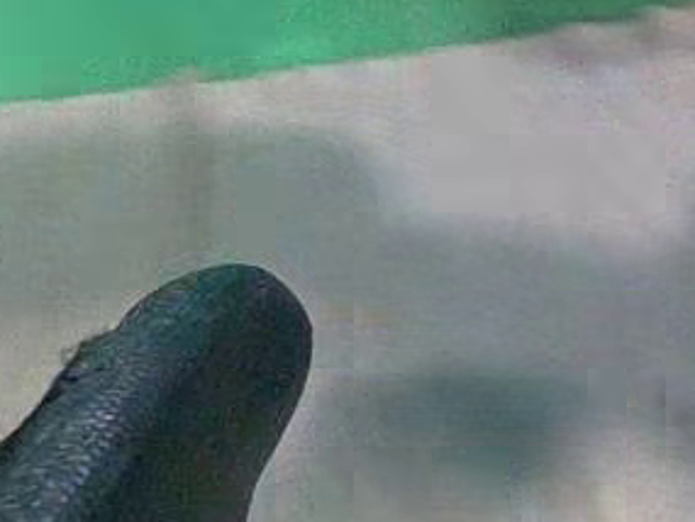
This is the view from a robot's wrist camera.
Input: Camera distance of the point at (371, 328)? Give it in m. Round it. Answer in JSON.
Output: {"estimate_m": 0.27}
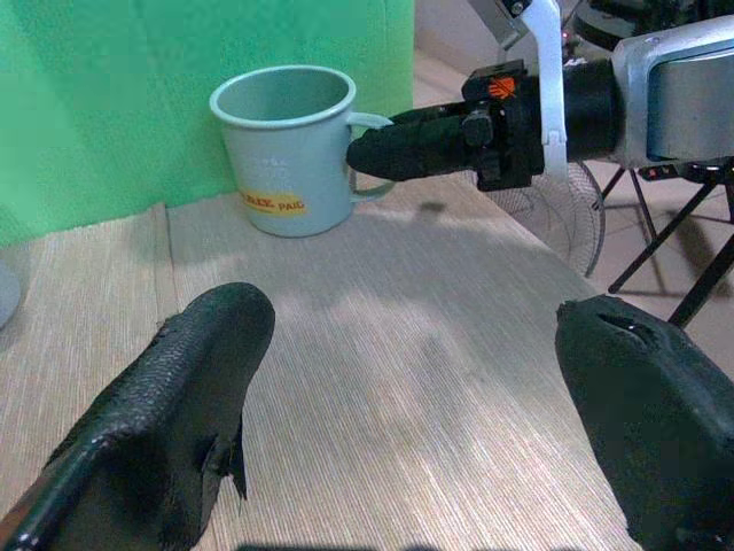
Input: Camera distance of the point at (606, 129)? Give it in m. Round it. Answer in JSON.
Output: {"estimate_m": 0.22}
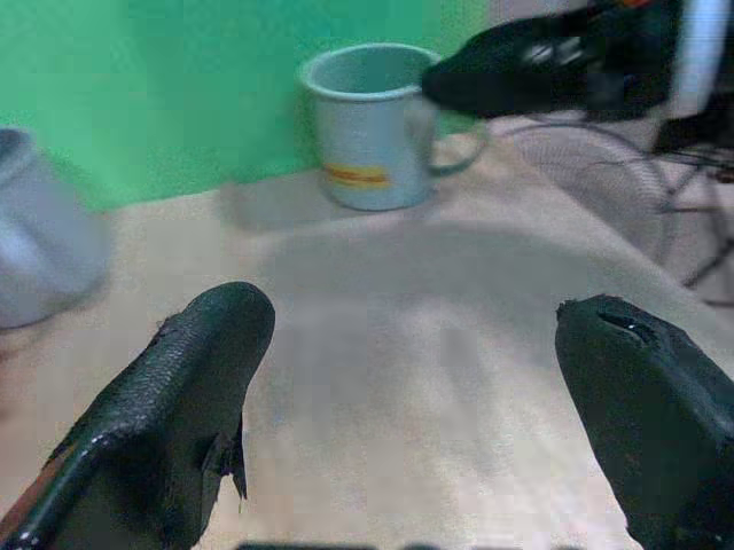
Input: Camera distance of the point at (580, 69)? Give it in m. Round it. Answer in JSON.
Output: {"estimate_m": 0.18}
